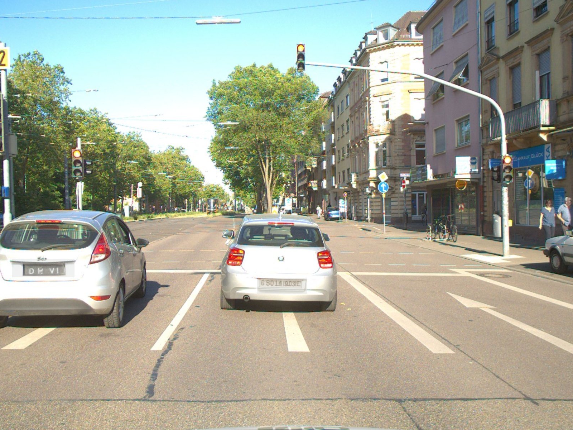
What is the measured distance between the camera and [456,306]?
941 cm

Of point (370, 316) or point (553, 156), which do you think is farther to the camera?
point (553, 156)

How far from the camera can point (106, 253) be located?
7.08 meters

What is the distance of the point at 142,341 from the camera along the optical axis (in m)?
6.66

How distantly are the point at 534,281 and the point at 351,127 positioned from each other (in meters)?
54.7

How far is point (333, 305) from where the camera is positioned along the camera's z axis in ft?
28.8

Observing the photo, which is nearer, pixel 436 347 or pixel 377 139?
pixel 436 347

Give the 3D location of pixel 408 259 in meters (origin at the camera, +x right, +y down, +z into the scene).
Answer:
(3.69, 1.29, 17.63)

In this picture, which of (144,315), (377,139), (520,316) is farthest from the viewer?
(377,139)

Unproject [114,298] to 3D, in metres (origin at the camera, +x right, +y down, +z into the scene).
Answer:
(-2.11, 0.98, 7.03)

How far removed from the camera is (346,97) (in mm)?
70081

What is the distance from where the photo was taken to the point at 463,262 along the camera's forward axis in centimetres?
1710

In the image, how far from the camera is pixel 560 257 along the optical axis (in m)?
14.2

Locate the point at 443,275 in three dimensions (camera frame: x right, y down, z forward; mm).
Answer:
(3697, 1355, 13764)

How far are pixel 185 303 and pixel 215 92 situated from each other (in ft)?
203

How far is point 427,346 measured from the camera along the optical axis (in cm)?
681

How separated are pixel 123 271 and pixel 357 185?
55442mm

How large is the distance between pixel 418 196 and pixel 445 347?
47601mm

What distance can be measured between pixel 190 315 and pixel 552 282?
833 centimetres

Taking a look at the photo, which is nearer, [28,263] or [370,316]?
[28,263]

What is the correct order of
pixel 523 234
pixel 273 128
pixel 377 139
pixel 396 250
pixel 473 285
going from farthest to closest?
pixel 273 128
pixel 377 139
pixel 523 234
pixel 396 250
pixel 473 285

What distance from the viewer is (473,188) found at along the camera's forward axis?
30324 millimetres

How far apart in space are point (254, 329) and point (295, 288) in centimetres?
114
